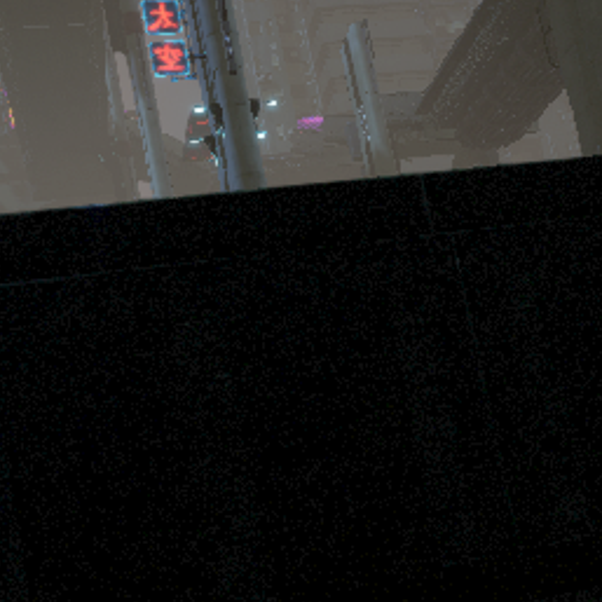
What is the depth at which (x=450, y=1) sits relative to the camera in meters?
76.6

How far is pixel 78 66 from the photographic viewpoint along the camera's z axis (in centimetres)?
4666

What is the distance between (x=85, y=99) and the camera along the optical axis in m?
49.5

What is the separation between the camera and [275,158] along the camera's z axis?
57488mm

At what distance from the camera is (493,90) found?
33098mm

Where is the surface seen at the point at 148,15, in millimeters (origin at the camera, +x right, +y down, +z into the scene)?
(-3744, -6495, 20030)

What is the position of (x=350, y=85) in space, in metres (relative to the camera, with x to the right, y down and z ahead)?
(2.29, -10.00, 41.26)

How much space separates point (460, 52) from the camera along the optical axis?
32931 mm

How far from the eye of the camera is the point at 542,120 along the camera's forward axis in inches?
2889

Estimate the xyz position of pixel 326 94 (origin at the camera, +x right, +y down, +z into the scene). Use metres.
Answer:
(1.89, -15.96, 68.60)

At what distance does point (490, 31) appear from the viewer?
31.3 meters

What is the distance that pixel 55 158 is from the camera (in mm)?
54571
